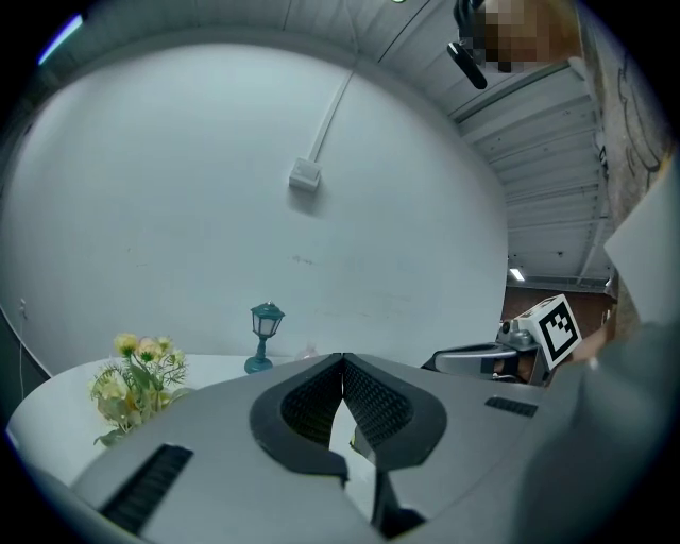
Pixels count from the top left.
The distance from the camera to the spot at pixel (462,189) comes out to 0.84 m.
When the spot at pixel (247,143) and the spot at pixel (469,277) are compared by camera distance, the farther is the spot at pixel (469,277).
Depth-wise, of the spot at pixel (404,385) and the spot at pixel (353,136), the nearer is the spot at pixel (404,385).
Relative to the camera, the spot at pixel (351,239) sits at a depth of 0.55 m.
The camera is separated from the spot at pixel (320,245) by 0.51 m.
